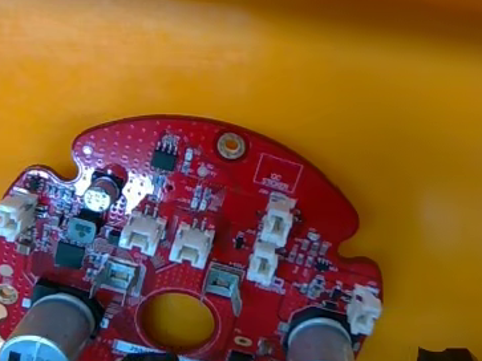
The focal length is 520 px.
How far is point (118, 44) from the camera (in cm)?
12.2
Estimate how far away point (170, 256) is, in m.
0.11
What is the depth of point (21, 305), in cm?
12.8
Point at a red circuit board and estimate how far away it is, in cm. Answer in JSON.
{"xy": [201, 185], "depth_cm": 11.8}
